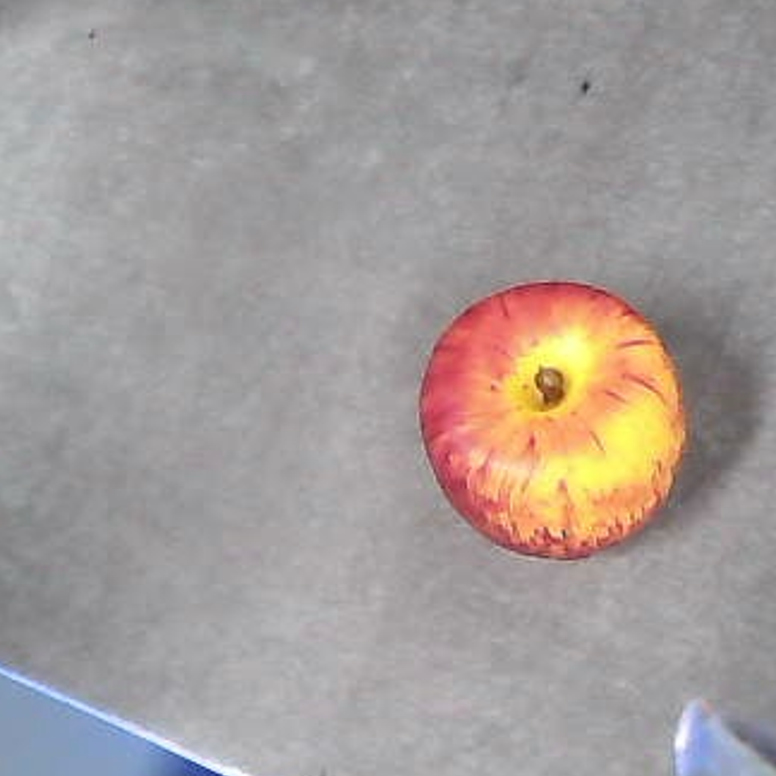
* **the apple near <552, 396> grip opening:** 6.7 cm
